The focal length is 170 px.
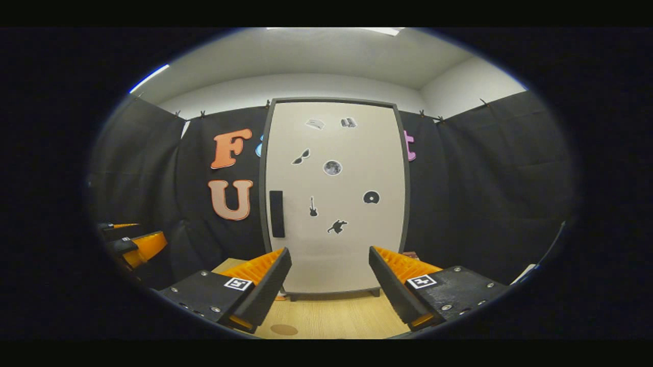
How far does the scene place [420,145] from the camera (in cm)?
100.4

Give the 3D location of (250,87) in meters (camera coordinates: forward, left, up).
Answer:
(1.197, 0.772, 1.144)

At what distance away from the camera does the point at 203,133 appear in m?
0.88

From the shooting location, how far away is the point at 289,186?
0.39 metres

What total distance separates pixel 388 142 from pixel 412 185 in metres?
0.68

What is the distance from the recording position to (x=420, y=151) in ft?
3.27

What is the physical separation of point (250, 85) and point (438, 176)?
1950 mm

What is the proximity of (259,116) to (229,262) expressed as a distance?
1.16 meters

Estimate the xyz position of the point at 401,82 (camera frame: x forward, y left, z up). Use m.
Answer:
(1.505, -0.956, 1.543)

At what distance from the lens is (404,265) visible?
0.325 ft

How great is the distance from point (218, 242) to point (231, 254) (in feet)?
0.40

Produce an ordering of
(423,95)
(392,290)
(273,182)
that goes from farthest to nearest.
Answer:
(423,95), (273,182), (392,290)

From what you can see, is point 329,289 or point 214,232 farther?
point 214,232

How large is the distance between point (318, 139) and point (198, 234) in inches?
41.14

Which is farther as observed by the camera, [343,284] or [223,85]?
[223,85]

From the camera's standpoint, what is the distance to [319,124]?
414mm

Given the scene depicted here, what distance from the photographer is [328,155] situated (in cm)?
40.4

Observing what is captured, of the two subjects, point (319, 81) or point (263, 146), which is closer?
point (263, 146)

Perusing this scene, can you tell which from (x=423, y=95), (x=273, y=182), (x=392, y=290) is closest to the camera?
(x=392, y=290)

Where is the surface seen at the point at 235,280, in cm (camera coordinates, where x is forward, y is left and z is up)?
(7.0, 5.4, -6.2)

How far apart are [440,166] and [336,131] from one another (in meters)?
1.01

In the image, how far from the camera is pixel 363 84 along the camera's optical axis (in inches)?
58.69

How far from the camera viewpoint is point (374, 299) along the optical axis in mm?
502
